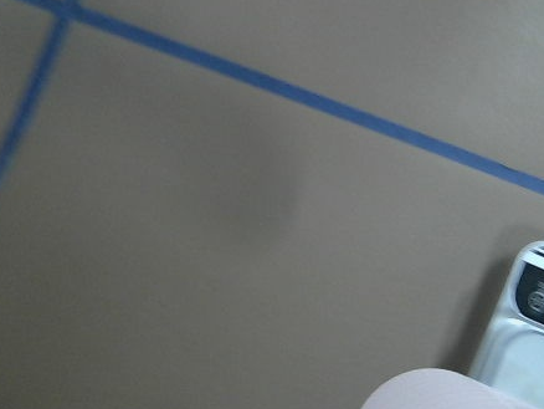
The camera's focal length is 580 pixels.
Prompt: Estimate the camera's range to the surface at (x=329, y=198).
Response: 37.4cm

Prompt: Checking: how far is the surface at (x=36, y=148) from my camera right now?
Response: 36.6cm

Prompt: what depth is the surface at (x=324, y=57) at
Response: 37.9cm

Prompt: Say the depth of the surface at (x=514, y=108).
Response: 38.4cm

